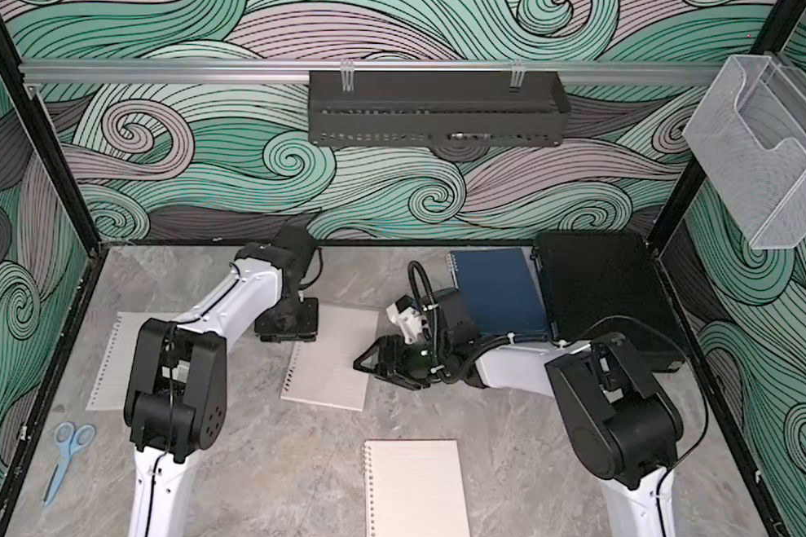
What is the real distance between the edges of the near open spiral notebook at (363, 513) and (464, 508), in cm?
15.0
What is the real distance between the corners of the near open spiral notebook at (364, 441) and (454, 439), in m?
0.143
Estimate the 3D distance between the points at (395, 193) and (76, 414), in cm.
71.2
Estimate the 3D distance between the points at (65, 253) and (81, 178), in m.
0.150
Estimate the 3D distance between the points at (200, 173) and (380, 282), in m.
0.412
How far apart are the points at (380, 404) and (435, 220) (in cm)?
43.9
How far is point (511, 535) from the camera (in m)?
0.853
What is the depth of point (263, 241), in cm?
125.8
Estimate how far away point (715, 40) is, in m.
0.947
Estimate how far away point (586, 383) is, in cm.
58.8
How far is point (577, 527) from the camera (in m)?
0.863
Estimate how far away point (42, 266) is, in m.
1.085
